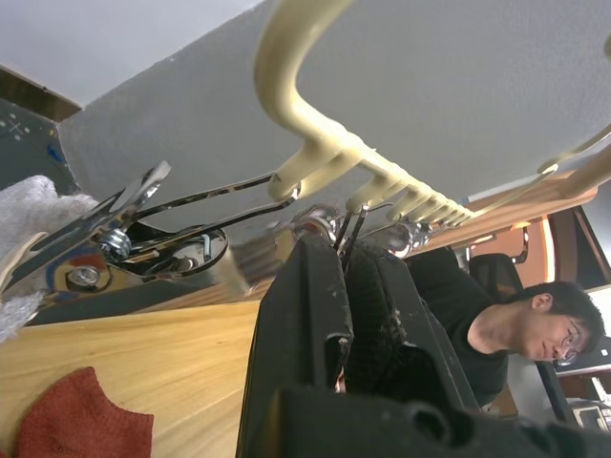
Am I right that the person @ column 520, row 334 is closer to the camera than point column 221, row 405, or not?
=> nope
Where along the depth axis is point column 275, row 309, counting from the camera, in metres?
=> About 0.069m from the camera.
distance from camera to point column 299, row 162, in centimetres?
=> Approximately 8.5cm.
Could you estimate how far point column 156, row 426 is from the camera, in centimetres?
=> Estimated at 26.1cm.
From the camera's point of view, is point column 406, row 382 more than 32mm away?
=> yep
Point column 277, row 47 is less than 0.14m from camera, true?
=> yep
